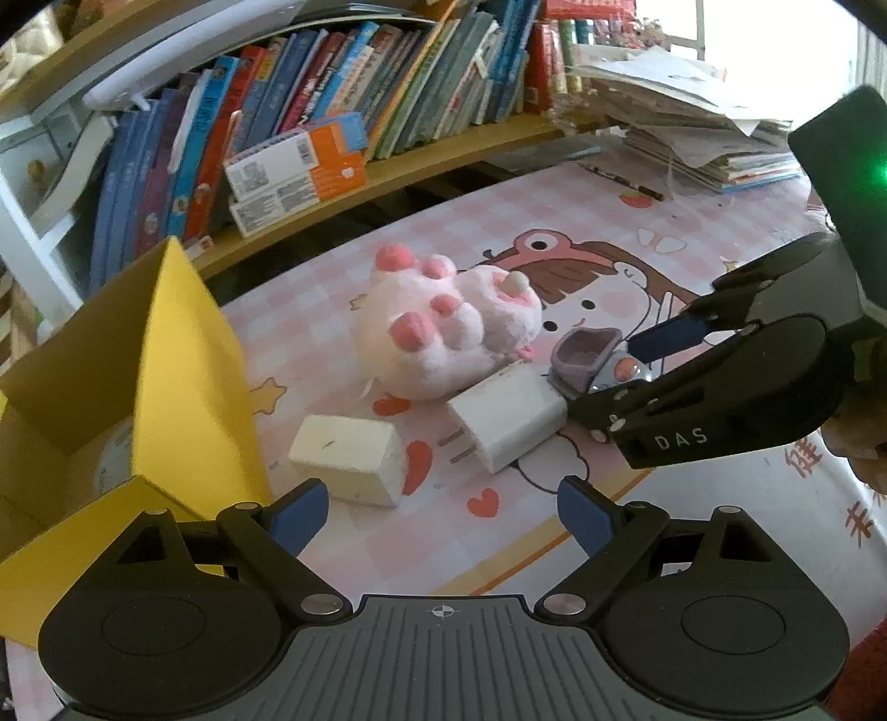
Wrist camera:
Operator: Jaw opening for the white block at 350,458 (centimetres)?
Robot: 6 centimetres, roughly.
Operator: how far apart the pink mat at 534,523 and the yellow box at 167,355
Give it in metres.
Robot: About 0.20 metres, straight-line.
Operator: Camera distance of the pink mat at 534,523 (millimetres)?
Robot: Close to 196 millimetres.
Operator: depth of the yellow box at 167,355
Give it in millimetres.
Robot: Maybe 167 millimetres.
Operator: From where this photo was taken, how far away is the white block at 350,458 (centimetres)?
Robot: The camera is 19 centimetres from the white block at 350,458.
